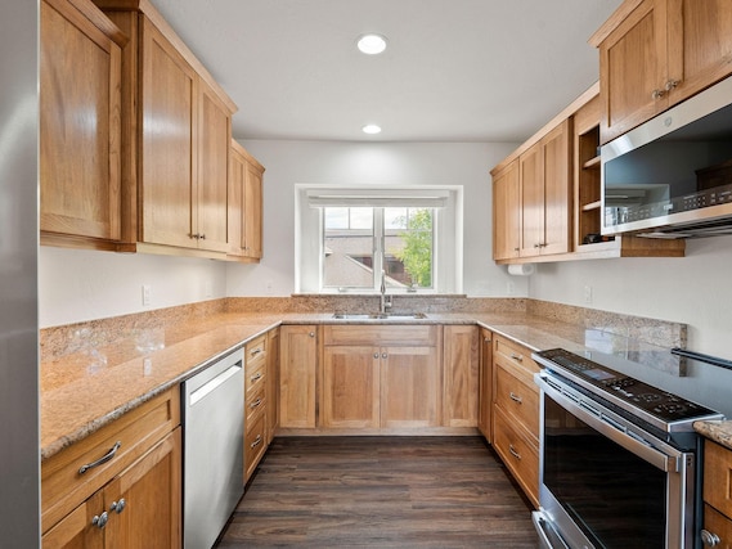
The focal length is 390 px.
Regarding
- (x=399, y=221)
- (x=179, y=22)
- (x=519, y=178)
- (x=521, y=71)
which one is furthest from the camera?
(x=399, y=221)

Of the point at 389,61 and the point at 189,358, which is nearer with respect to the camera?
the point at 189,358

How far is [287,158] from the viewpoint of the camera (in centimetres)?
350

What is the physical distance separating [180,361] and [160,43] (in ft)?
4.33

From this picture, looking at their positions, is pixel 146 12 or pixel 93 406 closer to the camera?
pixel 93 406

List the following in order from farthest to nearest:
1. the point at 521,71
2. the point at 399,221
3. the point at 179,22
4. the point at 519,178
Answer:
the point at 399,221 → the point at 519,178 → the point at 521,71 → the point at 179,22

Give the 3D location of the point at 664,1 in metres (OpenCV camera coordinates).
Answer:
(1.04, -0.95, 1.33)

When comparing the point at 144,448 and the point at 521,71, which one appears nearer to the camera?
the point at 144,448

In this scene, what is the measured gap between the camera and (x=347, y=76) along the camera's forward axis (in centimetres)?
231

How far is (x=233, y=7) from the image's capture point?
1751 millimetres

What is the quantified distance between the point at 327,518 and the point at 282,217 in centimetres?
237

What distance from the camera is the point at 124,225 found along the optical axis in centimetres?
155

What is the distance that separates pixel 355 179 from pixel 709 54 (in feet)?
8.56

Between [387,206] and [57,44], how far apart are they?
2.68 m

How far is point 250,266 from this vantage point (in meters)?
3.53

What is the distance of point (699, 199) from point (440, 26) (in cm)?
133

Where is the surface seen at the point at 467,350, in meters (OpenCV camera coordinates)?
(0.77, 0.57, 2.96)

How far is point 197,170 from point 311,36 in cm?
88

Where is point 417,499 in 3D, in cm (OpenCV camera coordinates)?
(29, 125, 219)

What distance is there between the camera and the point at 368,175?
350 centimetres

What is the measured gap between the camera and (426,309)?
3.47 metres

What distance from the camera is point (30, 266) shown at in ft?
2.04

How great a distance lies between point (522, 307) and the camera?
3480mm
